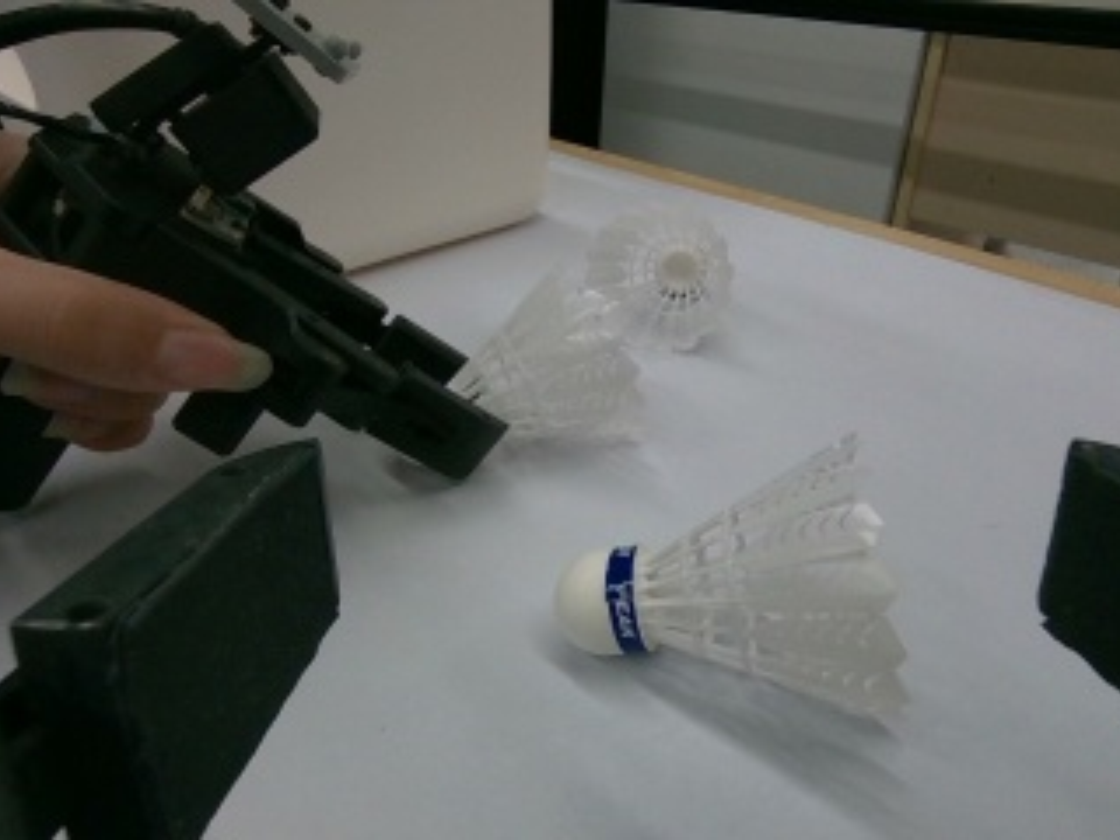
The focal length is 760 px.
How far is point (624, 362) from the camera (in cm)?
24.8
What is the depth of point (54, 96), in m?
0.283
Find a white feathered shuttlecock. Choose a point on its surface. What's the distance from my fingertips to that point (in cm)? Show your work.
Where the fingertips would meet: at (678, 463), depth: about 11.2 cm
White feathered shuttlecock: at (659, 253), depth: about 32.5 cm
Forward = object depth - fingertip depth = 32.5 - 11.2 = 21.3 cm
Right of the fingertips: about 0.9 cm
Down from the fingertips: about -7.7 cm
Total distance = sqrt(forward^2 + right^2 + down^2) = sqrt(21.3^2 + 0.9^2 + (-7.7)^2) = 22.7 cm
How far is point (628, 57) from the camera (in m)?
1.671
